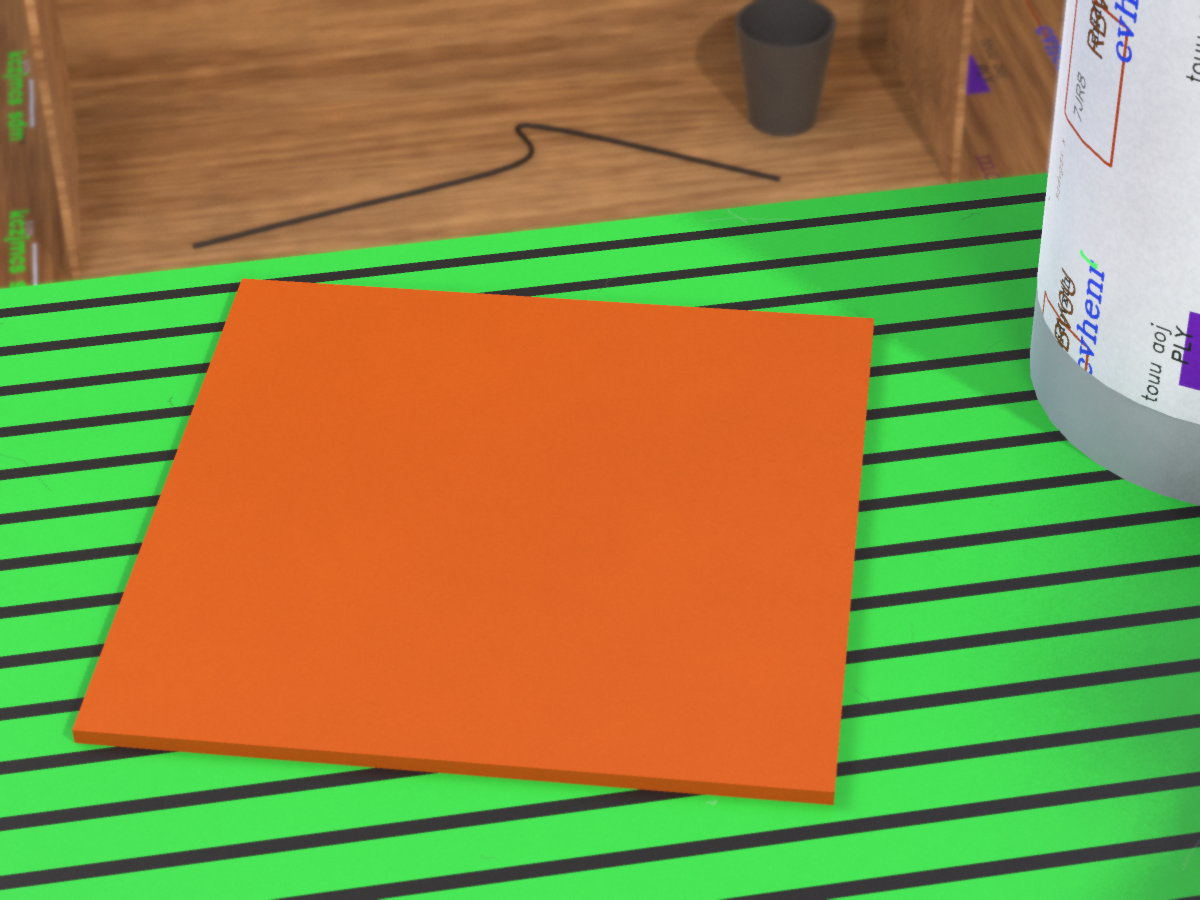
- At what distance from the camera does the tile at (x=504, y=543) appear? I need it in cm.
- 40.1 cm
- How far is it from the point at (x=56, y=782) over to the tile at (x=504, y=543)? I need it in cm.
- 7.3 cm
- How far is the point at (x=326, y=845) from the point at (x=434, y=383)? I need it in cm.
- 9.3 cm
- What distance separates the point at (x=425, y=738) from the camera? I need it in cm.
- 37.2 cm
- Can you tell how far the point at (x=814, y=634) is from the camera? I need it in cm.
- 38.6 cm
